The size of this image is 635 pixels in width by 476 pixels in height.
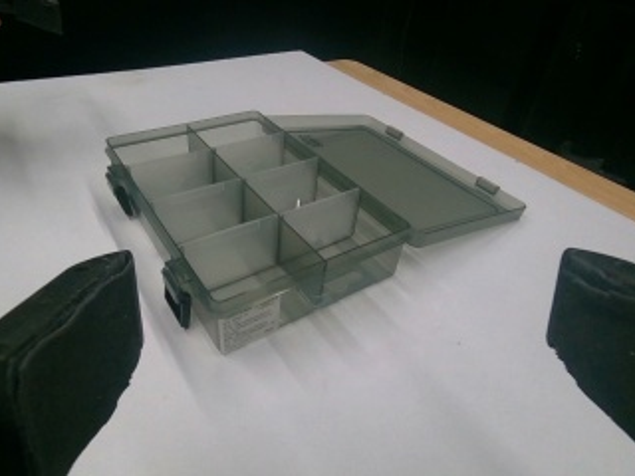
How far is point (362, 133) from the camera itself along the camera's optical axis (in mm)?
439

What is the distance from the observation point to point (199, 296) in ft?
0.68

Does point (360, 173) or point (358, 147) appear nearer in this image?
point (360, 173)

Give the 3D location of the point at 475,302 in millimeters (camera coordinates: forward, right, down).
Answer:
(276, 100, 41)

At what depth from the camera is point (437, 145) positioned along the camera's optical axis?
0.45 m

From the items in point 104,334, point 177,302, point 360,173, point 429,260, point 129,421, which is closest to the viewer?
point 104,334

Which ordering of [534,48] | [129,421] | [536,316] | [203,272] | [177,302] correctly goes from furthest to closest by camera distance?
[534,48]
[536,316]
[203,272]
[177,302]
[129,421]

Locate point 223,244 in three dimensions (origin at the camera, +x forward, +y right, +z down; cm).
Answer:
(24.5, -5.4, 0.4)

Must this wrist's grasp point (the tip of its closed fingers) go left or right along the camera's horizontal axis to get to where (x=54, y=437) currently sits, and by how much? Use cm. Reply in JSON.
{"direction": "left", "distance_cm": 4.2}

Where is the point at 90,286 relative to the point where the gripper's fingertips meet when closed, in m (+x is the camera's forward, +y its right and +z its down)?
(-0.043, -0.043, 0.002)

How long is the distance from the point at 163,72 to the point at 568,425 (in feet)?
1.84

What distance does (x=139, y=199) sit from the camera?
0.27 m

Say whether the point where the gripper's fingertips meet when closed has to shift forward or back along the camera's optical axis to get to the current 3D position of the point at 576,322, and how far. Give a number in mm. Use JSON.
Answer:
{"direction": "back", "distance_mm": 32}

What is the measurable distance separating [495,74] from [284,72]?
41.69 inches

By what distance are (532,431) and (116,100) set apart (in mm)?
485

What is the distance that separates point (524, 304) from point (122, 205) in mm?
280

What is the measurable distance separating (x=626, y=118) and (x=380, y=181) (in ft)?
5.25

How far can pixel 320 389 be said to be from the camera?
0.22 m

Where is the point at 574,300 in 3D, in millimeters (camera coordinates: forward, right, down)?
(81, 48, 12)

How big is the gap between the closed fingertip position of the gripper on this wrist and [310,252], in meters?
0.13

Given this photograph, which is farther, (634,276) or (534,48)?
(534,48)

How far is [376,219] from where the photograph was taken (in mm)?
280

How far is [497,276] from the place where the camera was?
0.30m

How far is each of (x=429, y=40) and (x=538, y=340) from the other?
135.1 cm

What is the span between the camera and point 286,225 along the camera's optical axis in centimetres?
25.3

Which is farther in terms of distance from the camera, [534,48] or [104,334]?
[534,48]

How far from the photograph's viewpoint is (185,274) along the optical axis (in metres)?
0.22
